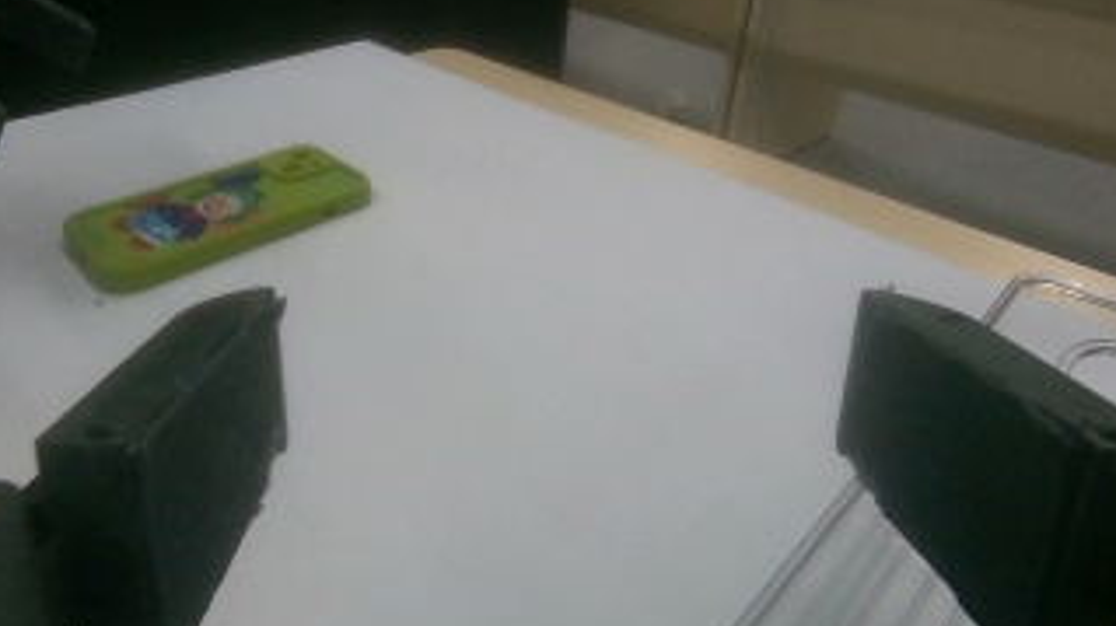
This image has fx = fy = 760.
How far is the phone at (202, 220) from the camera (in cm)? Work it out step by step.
Physical size ≈ 15.6 cm
Edges: (74, 260), (362, 172)
Size in pixels = √((362 - 74)² + (260 - 172)²) = 301 px
Distance from the camera = focal length × physical size / size in pixels = 760 × 15.6 / 301 = 39.4 cm
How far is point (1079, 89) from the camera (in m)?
1.358
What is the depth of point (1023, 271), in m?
0.429
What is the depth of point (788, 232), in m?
0.420
